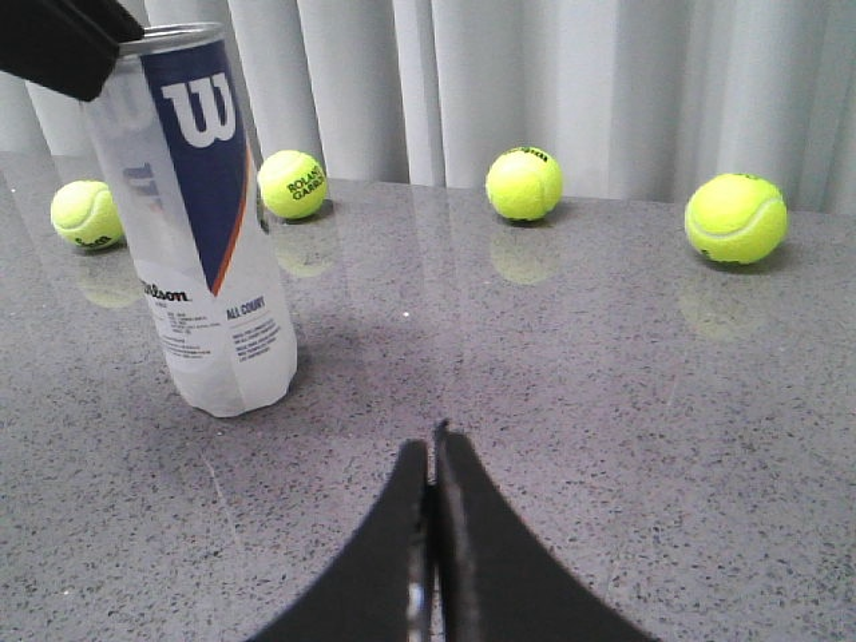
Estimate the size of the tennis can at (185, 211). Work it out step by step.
Real size ≈ 20.5 cm
Edge pixels: (144, 36), (234, 415)
Apparent size = √((234 - 144)² + (415 - 36)²) = 390 px
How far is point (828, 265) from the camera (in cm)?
48.7
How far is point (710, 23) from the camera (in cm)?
55.8
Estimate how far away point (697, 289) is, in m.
0.471
